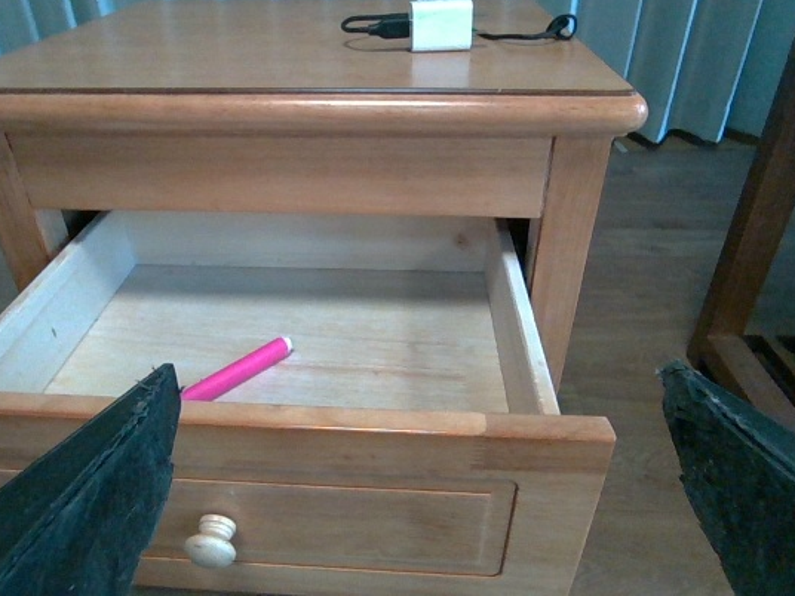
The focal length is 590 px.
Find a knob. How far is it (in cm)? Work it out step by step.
Location: (211, 550)
Endpoints: (209, 515), (209, 567)
Apparent size = 567 - 515 = 52 px
Physical size: about 2.4 cm
Distance = focal length * physical size / apparent size = 590 * 2.4 / 52 = 27.2 cm
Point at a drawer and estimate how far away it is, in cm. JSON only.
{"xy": [402, 458], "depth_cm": 25.6}
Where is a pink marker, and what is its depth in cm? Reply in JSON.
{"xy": [211, 387], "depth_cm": 40.7}
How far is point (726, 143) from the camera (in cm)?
159.8
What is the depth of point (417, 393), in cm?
40.9
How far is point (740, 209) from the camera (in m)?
0.755
